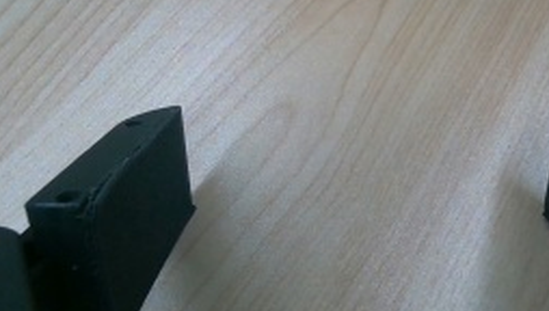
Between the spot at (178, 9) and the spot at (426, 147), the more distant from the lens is the spot at (178, 9).
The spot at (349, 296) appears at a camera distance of 95 mm.
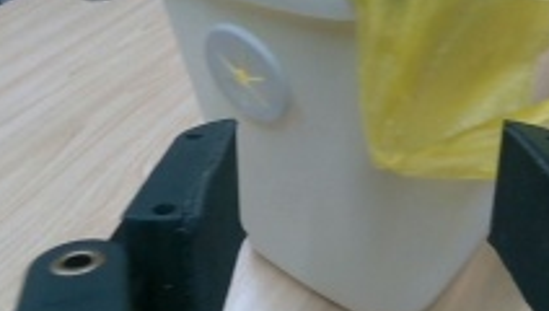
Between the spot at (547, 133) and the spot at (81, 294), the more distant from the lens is the spot at (547, 133).
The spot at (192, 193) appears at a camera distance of 84 mm.
